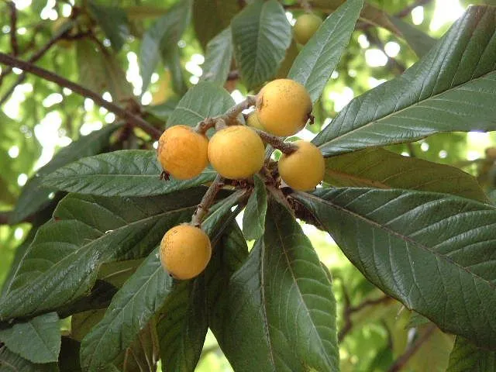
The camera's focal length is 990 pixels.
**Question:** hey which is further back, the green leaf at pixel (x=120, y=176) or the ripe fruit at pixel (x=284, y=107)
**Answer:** The green leaf.

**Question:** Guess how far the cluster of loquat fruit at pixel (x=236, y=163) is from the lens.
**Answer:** Approx. 21.6 inches.

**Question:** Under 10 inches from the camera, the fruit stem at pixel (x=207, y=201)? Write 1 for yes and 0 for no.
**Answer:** 0

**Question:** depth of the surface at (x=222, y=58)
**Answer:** Approx. 37.0 inches.

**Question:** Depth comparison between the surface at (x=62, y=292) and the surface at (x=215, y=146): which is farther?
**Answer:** The surface at (x=62, y=292).

